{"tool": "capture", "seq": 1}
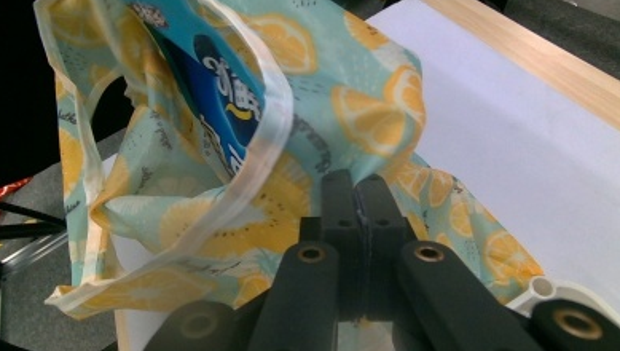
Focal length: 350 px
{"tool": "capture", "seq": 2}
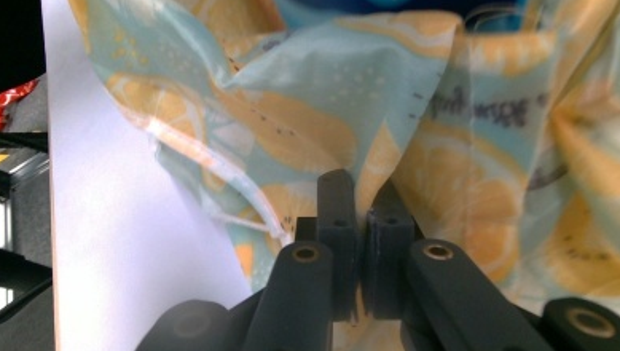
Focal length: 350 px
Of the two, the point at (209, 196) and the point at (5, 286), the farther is the point at (5, 286).
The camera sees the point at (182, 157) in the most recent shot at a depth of 18.1 cm.
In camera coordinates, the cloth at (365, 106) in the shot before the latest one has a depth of 12.1 cm.
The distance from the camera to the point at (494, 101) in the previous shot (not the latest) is 37.0 cm.
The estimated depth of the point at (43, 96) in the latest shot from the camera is 141.8 cm.
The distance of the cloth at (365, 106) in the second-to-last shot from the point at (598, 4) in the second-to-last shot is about 165.4 cm.
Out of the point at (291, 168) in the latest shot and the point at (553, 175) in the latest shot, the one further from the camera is the point at (291, 168) in the latest shot.
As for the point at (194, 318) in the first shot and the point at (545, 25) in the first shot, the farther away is the point at (545, 25) in the first shot.
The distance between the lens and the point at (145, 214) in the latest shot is 19.7 cm.
